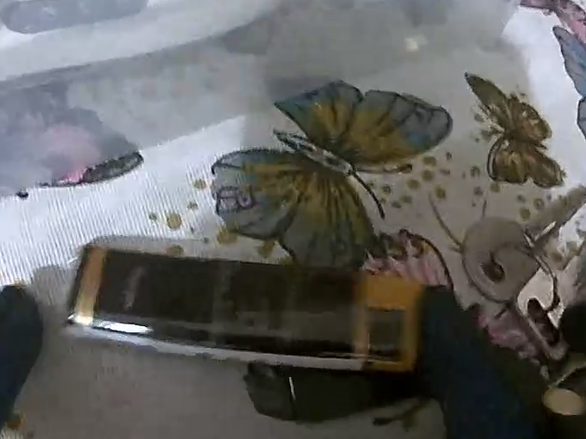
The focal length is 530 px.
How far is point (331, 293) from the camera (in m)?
0.109
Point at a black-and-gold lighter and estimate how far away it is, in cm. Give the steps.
Position in the image: (175, 304)
Opposite edges: (240, 360), (250, 261)
Apparent size = √((250 − 240)² + (360 − 261)²) = 100 px
Actual size ≈ 2.2 cm
Depth = focal length × actual size ÷ apparent size = 530 × 2.2 ÷ 100 = 11.7 cm
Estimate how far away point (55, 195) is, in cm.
13.2
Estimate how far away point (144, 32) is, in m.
0.107
